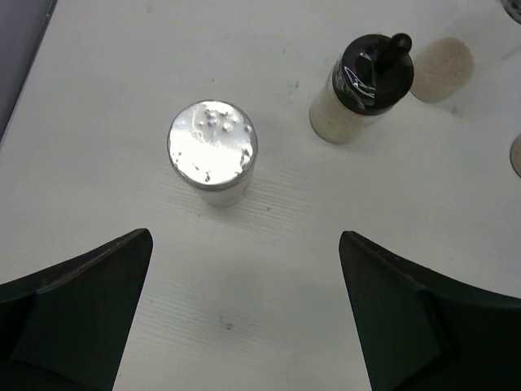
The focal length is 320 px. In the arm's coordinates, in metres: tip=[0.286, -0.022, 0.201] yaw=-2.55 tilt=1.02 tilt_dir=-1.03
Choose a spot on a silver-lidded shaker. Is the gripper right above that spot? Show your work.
Silver-lidded shaker: pixel (212, 155)
Going straight down, the gripper lands at: (236, 240)
Offset right in the picture ~ -0.018 m
Offset up in the picture ~ 0.050 m
Picture right, in the arm's axes = (cos(yaw), sin(yaw)) = (cos(-2.55), sin(-2.55)) = (-0.830, -0.558)
Picture up, in the arm's axes = (-sin(yaw), cos(yaw)) = (0.558, -0.830)
Move = offset right * picture right + offset up * picture up = -0.018 * (-0.830, -0.558) + 0.050 * (0.558, -0.830) = (0.043, -0.031) m
Goal = tip + move = (0.286, -0.022) + (0.043, -0.031) = (0.329, -0.053) m
Distance to move = sqrt(0.043**2 + (-0.031)**2) = 0.053 m
Lined up (within 0.02 m)? 0.053 >= 0.02, so no
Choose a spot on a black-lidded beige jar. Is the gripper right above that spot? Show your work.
Black-lidded beige jar: pixel (362, 81)
Going straight down, the gripper lands at: (236, 240)
Offset right in the picture ~ 0.094 m
Offset up in the picture ~ 0.122 m
Picture right, in the arm's axes = (cos(yaw), sin(yaw)) = (cos(-2.55), sin(-2.55)) = (-0.830, -0.558)
Picture up, in the arm's axes = (-sin(yaw), cos(yaw)) = (0.558, -0.830)
Move = offset right * picture right + offset up * picture up = 0.094 * (-0.830, -0.558) + 0.122 * (0.558, -0.830) = (-0.010, -0.154) m
Goal = tip + move = (0.286, -0.022) + (-0.010, -0.154) = (0.276, -0.176) m
Distance to move = sqrt((-0.010)**2 + (-0.154)**2) = 0.154 m
Lined up (within 0.02 m)? 0.154 >= 0.02, so no
